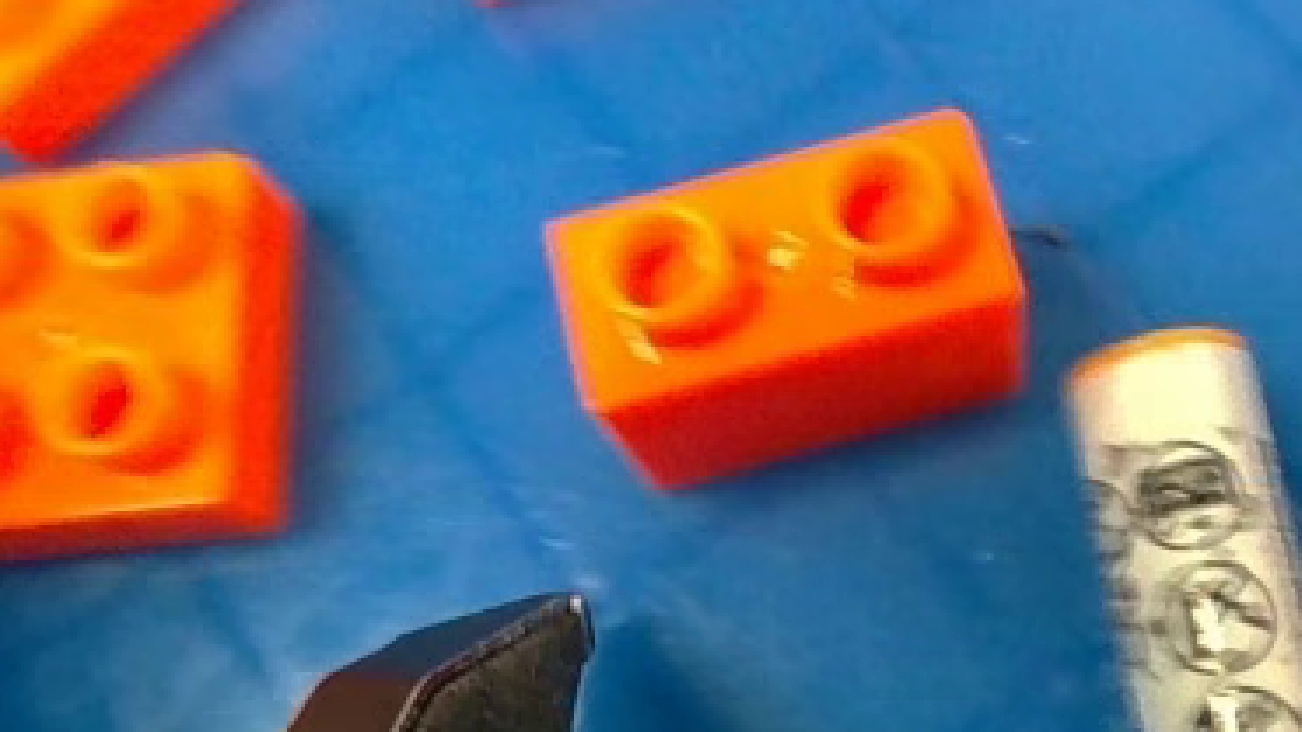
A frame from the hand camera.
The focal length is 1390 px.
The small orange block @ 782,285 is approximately 2 cm in width.
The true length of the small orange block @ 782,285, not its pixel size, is 3 cm.
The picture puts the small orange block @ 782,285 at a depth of 10 cm.
